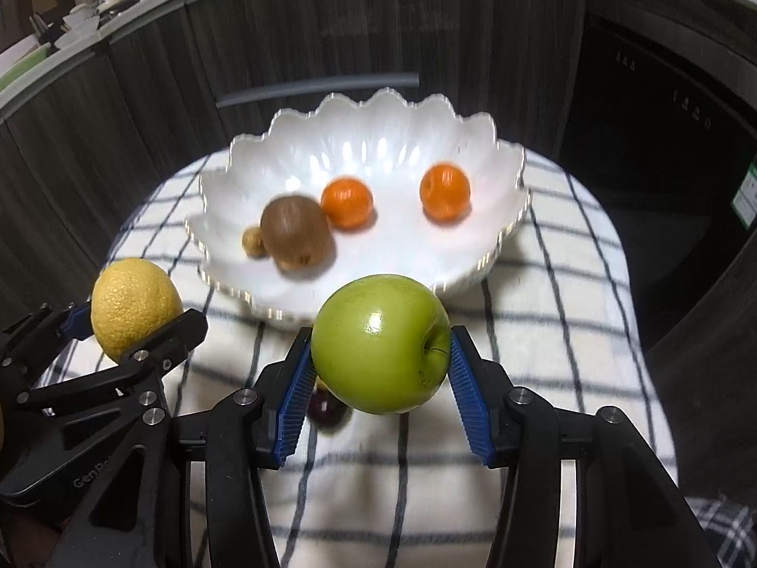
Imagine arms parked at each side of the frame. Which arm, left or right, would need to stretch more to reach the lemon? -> right
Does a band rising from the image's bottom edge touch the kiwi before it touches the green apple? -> no
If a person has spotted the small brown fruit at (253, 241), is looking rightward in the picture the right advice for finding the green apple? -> yes
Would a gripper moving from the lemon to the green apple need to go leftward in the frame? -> no
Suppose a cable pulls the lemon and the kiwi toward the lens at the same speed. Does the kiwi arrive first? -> no
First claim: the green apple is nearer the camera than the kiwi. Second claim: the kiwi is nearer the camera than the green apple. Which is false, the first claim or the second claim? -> the second claim
